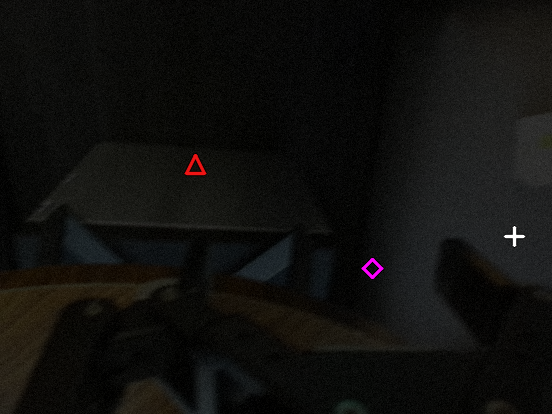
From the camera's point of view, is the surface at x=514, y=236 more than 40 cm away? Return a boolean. true
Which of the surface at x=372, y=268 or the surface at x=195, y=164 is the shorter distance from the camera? the surface at x=195, y=164
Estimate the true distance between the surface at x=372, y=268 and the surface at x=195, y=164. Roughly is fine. ~59 cm
